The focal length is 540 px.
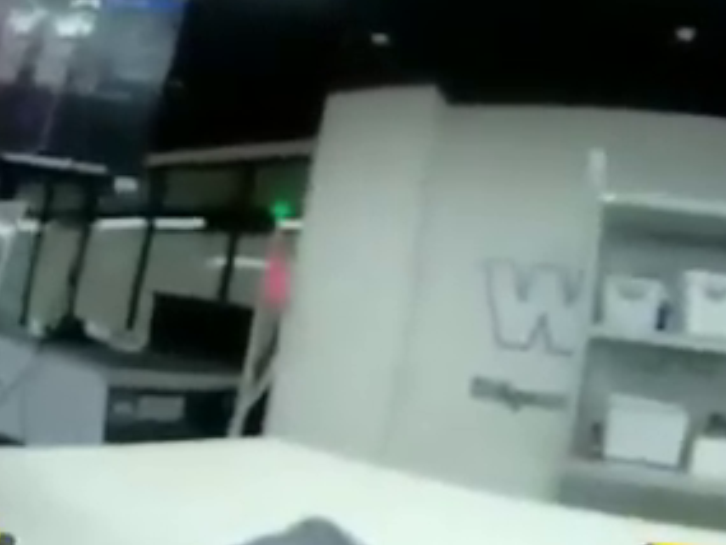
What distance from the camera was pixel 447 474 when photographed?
2.736 meters

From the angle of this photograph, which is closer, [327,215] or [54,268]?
[327,215]

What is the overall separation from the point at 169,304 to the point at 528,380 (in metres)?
2.522

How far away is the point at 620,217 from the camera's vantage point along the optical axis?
7.550 feet

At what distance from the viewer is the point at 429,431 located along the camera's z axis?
2.811 meters

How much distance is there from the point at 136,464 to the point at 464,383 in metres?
2.179

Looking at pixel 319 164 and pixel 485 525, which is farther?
pixel 319 164

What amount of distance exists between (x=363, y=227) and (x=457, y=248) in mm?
541

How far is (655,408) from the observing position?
2.108 metres

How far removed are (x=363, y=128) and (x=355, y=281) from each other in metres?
0.928

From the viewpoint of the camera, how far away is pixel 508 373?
2718mm

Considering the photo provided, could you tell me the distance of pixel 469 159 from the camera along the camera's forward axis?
3027 millimetres

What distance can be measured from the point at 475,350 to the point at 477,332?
9.5 cm

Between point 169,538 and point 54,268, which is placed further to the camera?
point 54,268

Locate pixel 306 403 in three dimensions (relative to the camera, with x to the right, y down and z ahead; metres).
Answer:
(-0.310, 0.741, 2.984)

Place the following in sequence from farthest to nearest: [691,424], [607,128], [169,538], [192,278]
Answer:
[192,278] > [607,128] > [691,424] > [169,538]

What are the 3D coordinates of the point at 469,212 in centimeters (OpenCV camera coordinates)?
(59.7, -33.3, 296.6)

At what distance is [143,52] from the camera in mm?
721

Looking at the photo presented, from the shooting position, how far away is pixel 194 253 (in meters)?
4.222

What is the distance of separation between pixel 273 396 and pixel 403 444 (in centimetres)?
80.5

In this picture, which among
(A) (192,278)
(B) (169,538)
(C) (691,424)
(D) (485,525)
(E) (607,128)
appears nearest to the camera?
(B) (169,538)

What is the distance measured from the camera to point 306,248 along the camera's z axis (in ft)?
10.381

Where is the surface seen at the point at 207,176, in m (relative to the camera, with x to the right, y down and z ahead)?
(-1.271, -0.801, 4.306)
